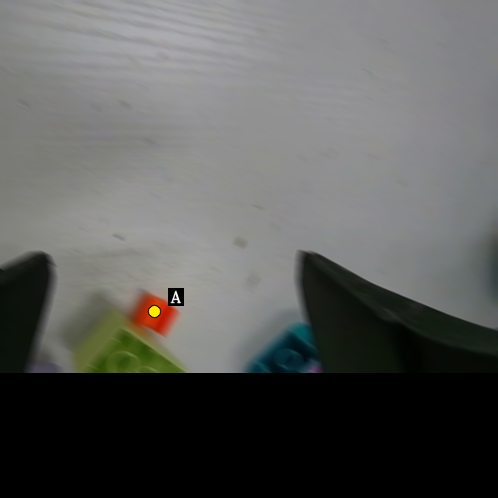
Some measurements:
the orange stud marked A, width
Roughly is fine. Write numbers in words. nineteen millimetres
